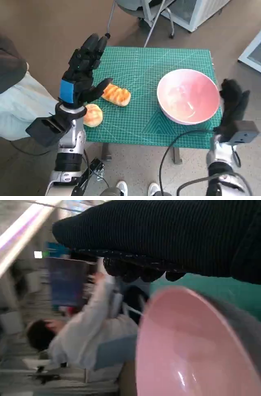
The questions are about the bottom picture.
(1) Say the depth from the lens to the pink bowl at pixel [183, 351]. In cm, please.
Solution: 20.5cm
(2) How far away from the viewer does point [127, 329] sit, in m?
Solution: 1.077m
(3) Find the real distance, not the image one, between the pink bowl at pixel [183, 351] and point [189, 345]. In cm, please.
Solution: 1.5cm
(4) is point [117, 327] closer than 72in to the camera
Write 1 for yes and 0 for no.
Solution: 1
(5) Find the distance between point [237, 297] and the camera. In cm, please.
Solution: 21.5cm
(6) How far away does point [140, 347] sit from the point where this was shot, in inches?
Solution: 9.1in
